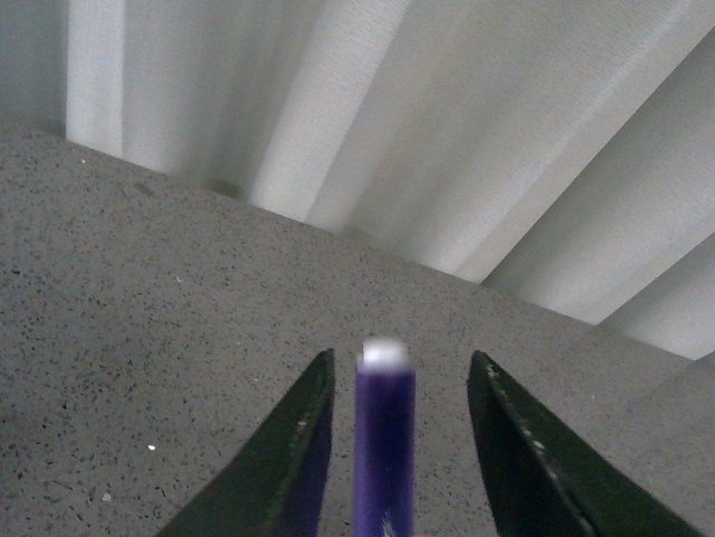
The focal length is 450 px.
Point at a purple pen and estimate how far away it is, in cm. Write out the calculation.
Location: (383, 478)
Edge pixels: (355, 437), (412, 438)
Apparent size = √((412 − 355)² + (438 − 437)²) = 57 px
Physical size ≈ 1.4 cm
Distance from the camera = focal length × physical size / apparent size = 450 × 1.4 / 57 = 11.1 cm
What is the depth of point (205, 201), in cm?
34.4
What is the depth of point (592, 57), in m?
0.296
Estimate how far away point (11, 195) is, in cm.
27.0
